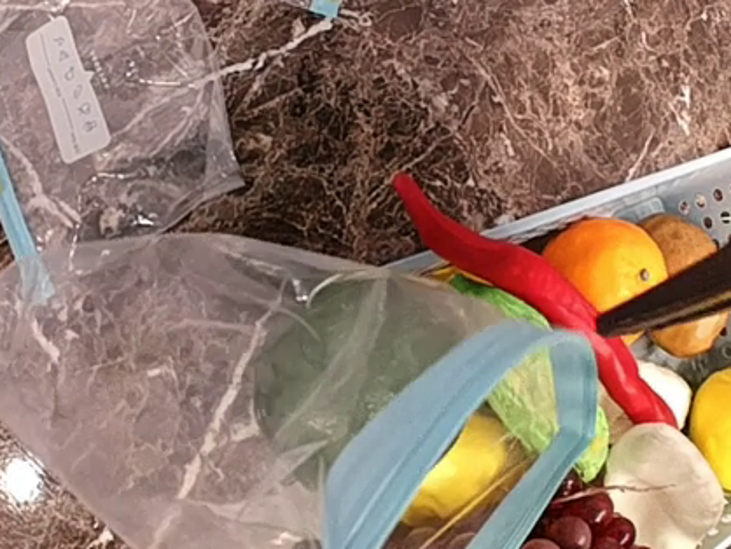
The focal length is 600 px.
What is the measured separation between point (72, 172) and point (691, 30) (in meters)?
0.475

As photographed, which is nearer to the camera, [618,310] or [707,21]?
[618,310]

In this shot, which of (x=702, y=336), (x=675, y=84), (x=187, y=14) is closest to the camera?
(x=187, y=14)

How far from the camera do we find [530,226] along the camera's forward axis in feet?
0.856

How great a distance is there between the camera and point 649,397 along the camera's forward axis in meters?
0.275

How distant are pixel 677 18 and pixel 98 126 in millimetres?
443

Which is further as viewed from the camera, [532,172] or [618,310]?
[532,172]

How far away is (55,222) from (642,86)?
1.317 feet

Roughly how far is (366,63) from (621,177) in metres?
0.188

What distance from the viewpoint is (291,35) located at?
1.088 feet

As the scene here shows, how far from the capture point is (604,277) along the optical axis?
0.288m

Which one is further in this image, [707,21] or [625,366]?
[707,21]

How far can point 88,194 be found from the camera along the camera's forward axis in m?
0.290

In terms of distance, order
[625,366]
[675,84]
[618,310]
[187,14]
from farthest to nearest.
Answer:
[675,84]
[187,14]
[625,366]
[618,310]

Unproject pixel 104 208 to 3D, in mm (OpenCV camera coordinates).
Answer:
(-136, -34, 291)

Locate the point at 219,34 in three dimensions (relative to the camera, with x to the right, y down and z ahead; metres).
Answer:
(-0.083, -0.139, 0.322)

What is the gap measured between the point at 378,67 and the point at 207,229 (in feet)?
0.461

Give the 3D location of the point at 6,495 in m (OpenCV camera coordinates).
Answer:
(-0.186, 0.120, 0.262)

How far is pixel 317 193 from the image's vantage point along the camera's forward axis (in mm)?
325

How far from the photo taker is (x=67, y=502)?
0.888ft

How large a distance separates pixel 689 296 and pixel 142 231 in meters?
0.261

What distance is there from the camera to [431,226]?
0.770 feet

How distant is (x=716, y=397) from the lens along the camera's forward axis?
0.302m
